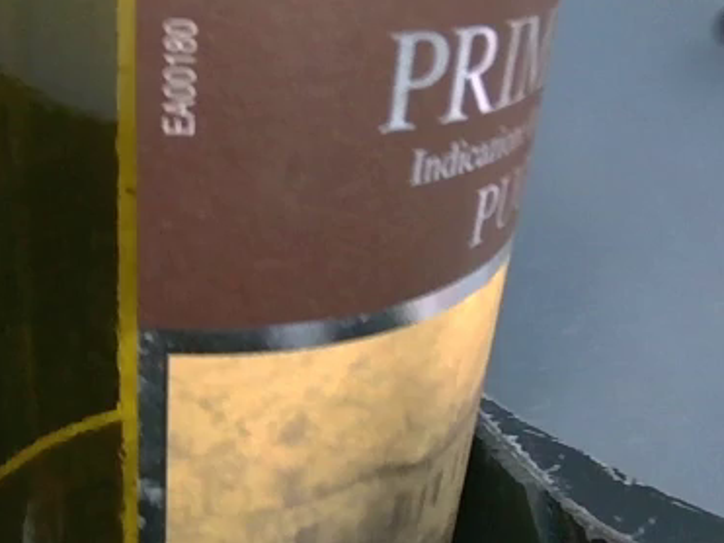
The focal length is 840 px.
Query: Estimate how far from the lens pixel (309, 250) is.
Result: Roughly 6.4 cm.
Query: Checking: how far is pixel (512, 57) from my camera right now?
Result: Roughly 7.0 cm.
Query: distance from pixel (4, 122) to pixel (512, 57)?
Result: Roughly 4.0 cm.
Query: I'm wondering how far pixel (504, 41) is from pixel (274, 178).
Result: Roughly 2.2 cm.
